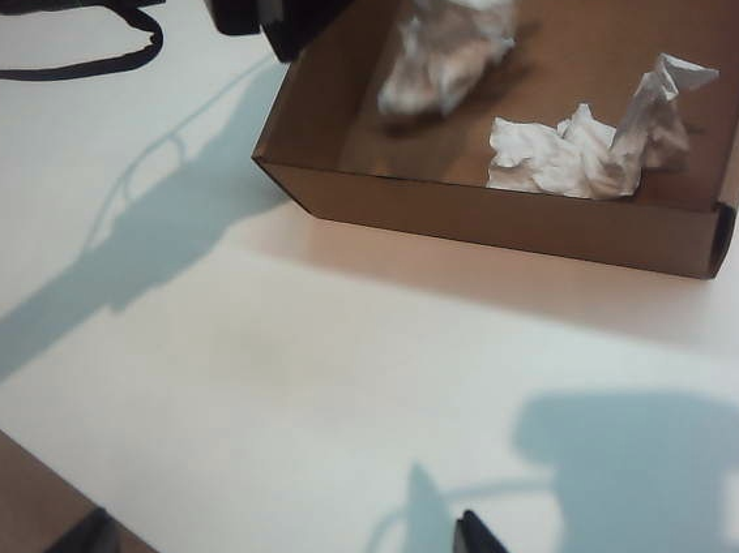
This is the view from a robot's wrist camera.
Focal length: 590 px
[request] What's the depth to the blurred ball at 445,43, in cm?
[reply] 30.6 cm
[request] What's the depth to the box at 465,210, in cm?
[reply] 26.1 cm
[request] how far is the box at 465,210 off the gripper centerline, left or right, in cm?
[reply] 6.0 cm to the right
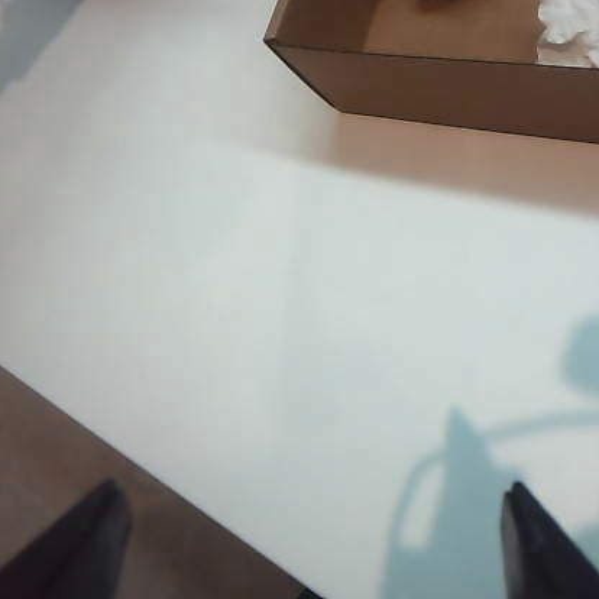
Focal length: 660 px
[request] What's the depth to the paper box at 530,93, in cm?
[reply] 24.4 cm
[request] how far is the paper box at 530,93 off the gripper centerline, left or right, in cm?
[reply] 6.2 cm to the right
